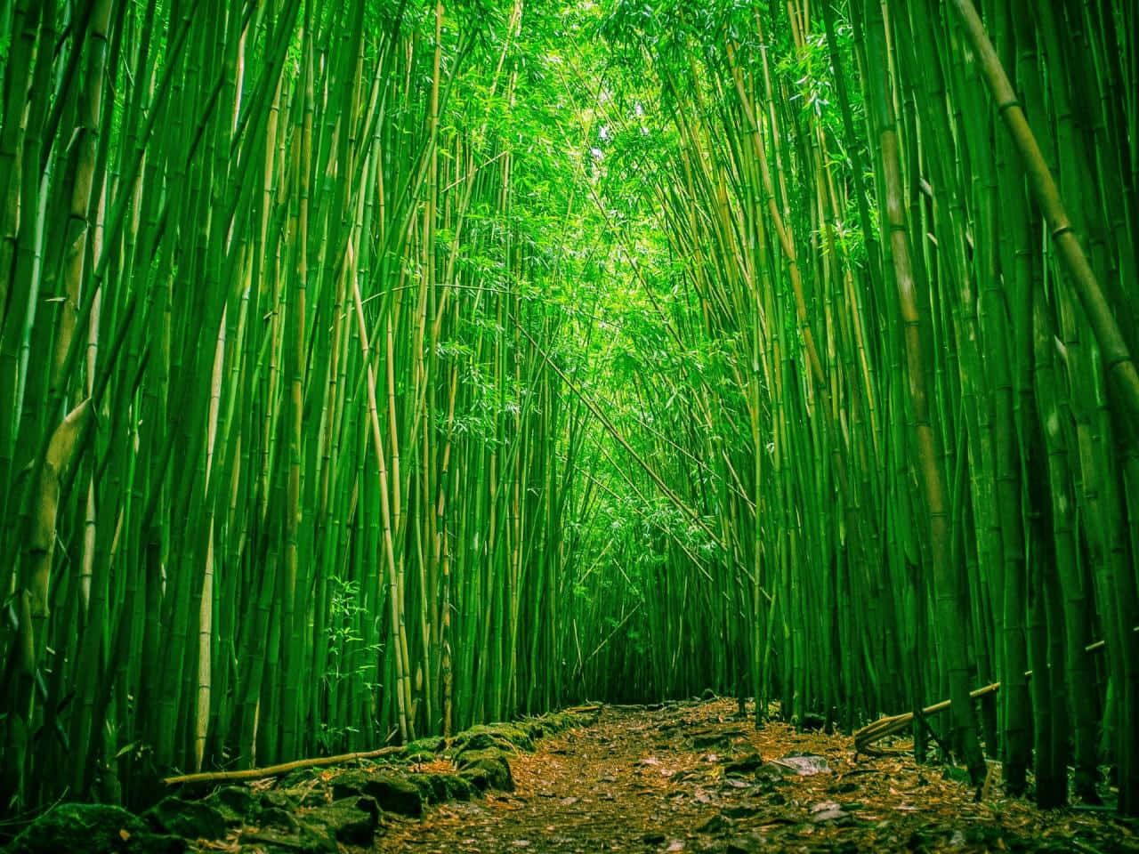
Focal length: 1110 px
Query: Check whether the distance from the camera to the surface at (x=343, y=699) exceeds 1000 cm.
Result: no
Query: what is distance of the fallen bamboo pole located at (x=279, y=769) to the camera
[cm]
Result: about 510.1 cm
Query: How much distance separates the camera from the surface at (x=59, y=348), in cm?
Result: about 408.3 cm
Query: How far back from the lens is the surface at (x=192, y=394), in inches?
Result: about 176.2 in
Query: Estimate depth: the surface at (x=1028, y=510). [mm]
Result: about 4158 mm
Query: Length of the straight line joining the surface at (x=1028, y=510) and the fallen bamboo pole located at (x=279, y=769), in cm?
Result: about 341.9 cm
